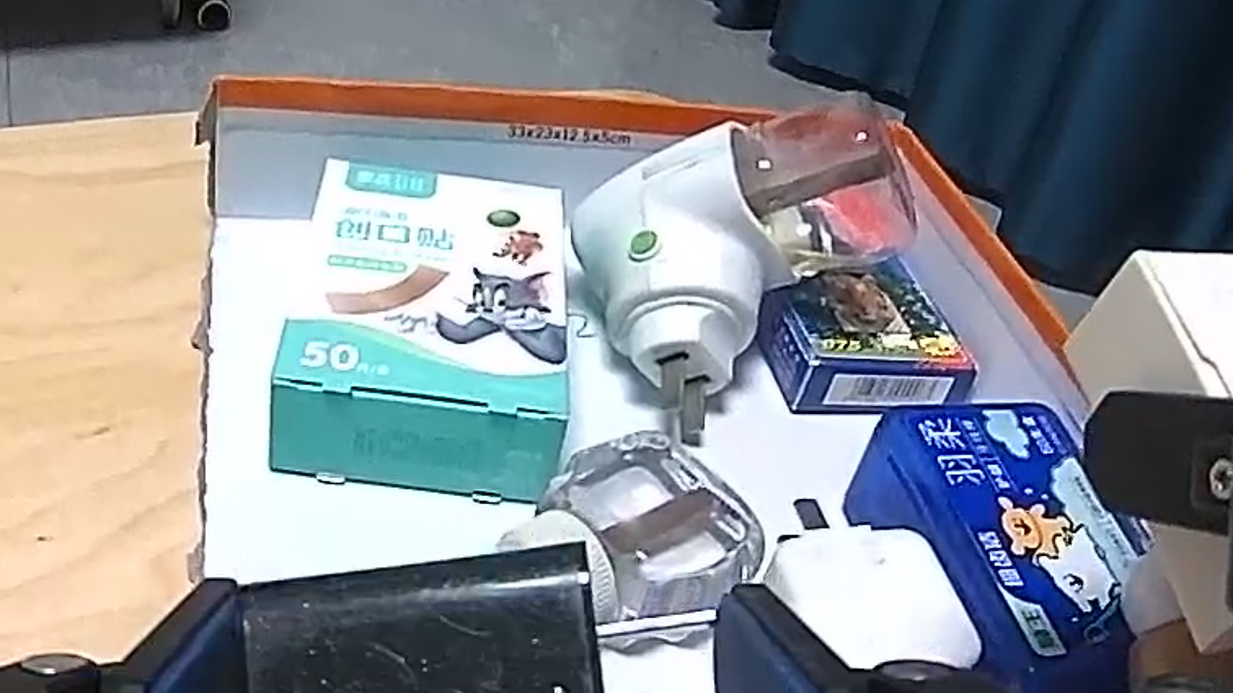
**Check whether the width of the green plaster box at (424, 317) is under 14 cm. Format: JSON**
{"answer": true}

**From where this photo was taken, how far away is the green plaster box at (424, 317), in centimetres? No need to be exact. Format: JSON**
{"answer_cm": 30}

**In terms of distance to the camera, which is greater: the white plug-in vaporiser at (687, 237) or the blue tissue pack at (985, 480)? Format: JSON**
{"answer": "white plug-in vaporiser"}

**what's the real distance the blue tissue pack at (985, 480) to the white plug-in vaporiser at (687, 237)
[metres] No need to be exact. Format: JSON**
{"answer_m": 0.10}

